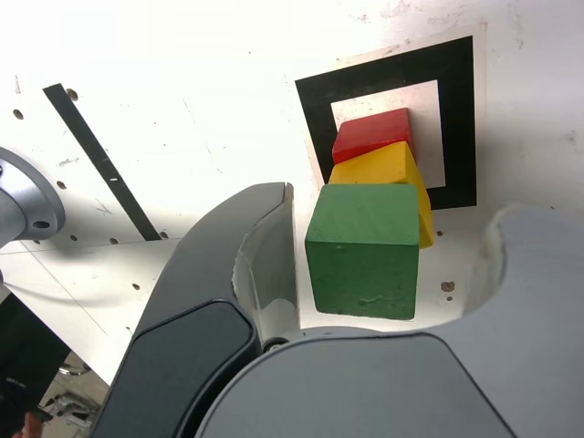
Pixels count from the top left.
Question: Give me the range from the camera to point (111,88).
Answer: Around 250 millimeters.

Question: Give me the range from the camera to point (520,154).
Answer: Around 209 millimeters.

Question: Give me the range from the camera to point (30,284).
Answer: Around 454 millimeters.

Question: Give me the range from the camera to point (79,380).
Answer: Around 2606 millimeters.

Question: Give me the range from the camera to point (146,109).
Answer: Around 253 millimeters.

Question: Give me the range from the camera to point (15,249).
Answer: Around 412 millimeters.

